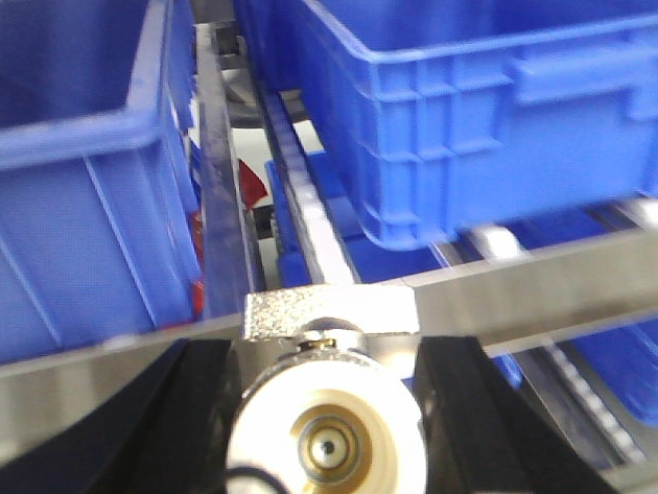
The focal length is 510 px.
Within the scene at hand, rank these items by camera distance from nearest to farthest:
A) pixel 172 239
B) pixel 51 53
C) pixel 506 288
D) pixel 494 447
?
pixel 494 447, pixel 172 239, pixel 506 288, pixel 51 53

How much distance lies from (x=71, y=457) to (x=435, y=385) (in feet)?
0.19

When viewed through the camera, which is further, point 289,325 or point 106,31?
point 106,31

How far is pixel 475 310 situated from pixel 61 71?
0.57m

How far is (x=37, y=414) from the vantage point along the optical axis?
0.36m

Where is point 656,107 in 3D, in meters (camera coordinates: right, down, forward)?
(0.249, -0.107, 0.397)

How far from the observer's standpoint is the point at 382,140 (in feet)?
1.27

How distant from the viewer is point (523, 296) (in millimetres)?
439

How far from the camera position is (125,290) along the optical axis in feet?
1.15

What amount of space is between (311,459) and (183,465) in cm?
3.0

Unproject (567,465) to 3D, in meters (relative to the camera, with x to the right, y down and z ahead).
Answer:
(0.033, 0.030, 0.073)

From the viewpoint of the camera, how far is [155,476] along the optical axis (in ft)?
0.24

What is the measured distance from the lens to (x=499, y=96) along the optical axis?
1.253ft

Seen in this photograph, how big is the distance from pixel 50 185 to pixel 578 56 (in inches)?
14.01

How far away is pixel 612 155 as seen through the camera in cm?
44.8

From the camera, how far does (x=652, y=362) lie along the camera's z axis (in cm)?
76.1

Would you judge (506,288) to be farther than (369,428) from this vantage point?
Yes

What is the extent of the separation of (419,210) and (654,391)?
1.838ft

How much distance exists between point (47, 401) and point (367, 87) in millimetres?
312

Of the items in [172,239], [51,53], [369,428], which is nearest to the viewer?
[369,428]

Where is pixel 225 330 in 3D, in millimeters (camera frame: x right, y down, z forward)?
(-73, 59, 365)

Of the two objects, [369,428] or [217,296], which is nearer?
[369,428]

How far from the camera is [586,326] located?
45.9 centimetres
